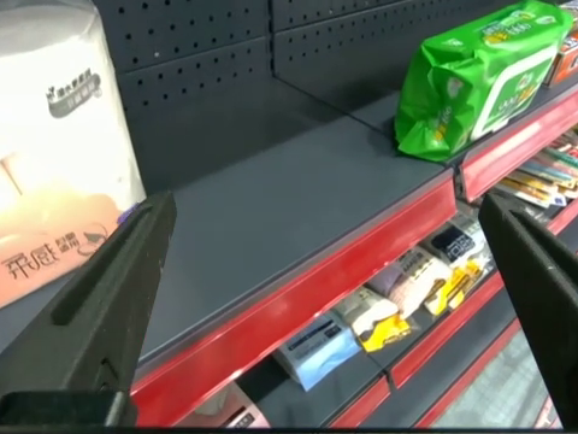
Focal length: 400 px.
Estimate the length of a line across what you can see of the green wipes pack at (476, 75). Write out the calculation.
Physical span ≈ 20.6 cm
Edges: (395, 123), (571, 20)
Span in the image = √((571 − 395)² + (123 − 20)²) = 204 px
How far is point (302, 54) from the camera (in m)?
0.601
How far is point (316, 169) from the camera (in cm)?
39.1
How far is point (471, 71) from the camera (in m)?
0.323
